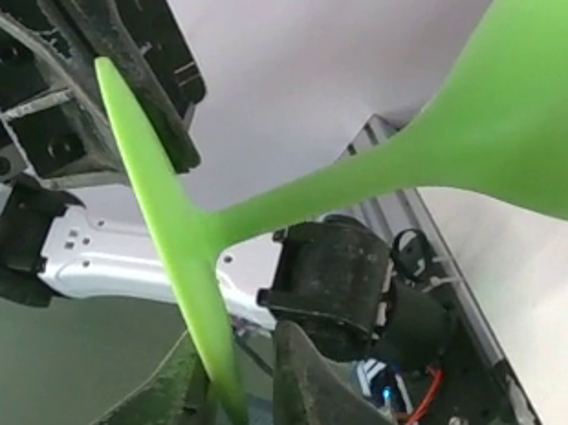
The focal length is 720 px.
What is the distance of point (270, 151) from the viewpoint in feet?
2.635

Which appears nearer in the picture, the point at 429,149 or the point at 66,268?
the point at 429,149

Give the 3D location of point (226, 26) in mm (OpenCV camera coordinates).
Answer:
(-58, -183, 715)

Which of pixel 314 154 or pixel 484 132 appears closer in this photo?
pixel 484 132

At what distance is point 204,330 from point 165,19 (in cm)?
13.5

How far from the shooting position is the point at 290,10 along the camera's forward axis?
0.714 meters

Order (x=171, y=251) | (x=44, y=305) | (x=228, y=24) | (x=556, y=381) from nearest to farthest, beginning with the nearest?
(x=171, y=251)
(x=556, y=381)
(x=44, y=305)
(x=228, y=24)

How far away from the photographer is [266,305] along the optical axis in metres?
0.477

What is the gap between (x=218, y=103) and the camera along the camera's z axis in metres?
0.763

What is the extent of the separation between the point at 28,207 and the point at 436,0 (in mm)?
444

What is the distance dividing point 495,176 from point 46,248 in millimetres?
452

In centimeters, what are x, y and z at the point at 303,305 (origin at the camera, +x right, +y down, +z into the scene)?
(1.2, 6.1, 46.9)

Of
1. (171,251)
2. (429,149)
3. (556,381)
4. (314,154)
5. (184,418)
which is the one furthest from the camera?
(314,154)

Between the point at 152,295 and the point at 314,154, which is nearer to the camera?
the point at 152,295

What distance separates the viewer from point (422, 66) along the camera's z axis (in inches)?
30.15

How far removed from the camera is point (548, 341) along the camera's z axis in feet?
1.543

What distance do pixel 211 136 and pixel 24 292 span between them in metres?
0.305

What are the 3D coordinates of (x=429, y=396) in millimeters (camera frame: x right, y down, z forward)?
(106, 134, 519)

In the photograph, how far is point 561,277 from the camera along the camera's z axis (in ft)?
1.593

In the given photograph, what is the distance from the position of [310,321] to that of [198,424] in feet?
1.257

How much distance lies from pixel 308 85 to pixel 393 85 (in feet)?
0.297

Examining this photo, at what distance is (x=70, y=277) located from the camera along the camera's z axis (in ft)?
1.738

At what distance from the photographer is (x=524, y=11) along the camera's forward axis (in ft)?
0.473
